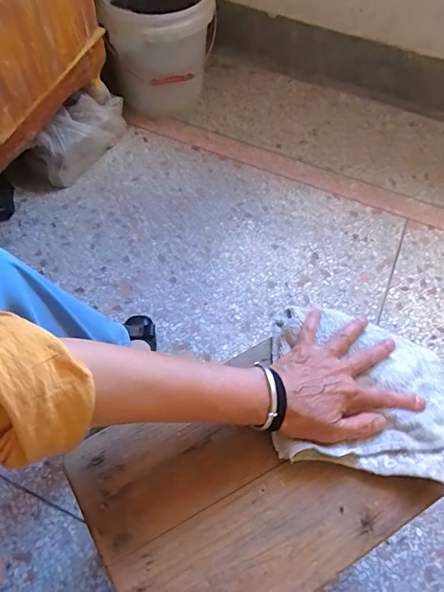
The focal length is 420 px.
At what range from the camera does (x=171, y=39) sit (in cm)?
99.4

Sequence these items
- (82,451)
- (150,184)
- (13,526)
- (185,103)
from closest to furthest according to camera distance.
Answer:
(82,451) → (13,526) → (150,184) → (185,103)

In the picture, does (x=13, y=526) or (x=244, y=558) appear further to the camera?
(x=13, y=526)

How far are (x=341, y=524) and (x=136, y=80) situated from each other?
1053mm

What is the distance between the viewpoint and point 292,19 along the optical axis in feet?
3.938

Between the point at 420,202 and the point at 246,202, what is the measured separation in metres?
0.423

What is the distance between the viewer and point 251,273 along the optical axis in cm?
91.4

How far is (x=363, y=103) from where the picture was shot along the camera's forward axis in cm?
124.8

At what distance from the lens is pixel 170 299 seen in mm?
864

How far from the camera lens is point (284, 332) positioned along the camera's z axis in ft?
1.436

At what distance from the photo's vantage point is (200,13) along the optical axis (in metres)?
1.001

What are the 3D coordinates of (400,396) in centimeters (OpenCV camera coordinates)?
(16.9, 9.7, 40.4)

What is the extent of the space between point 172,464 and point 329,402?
15.4cm

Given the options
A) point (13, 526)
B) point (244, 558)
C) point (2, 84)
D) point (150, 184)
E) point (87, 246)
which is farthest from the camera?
point (150, 184)

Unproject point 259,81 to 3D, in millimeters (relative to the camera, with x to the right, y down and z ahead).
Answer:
(104, -625, 1288)

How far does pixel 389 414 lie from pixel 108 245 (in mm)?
704

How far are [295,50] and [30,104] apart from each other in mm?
796

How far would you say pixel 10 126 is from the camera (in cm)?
73.3

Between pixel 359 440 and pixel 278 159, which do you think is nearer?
pixel 359 440

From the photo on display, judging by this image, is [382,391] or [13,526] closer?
[382,391]

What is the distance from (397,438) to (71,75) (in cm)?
88.2

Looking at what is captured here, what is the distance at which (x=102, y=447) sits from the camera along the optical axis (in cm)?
37.6

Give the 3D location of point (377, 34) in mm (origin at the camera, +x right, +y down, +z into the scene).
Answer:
(386, -653, 1135)
